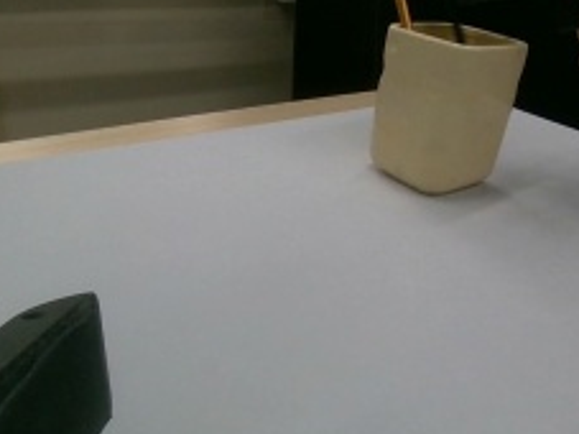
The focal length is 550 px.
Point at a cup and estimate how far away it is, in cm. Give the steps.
Location: (447, 88)
Endpoints: (427, 193), (456, 45)
Size in pixels = √((456 − 427)² + (193 − 45)²) = 151 px
True size ≈ 10.4 cm
Depth = focal length × true size / size in pixels = 550 × 10.4 / 151 = 37.9 cm
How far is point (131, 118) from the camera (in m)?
1.565
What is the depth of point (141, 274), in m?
0.298
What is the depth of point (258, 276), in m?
0.308
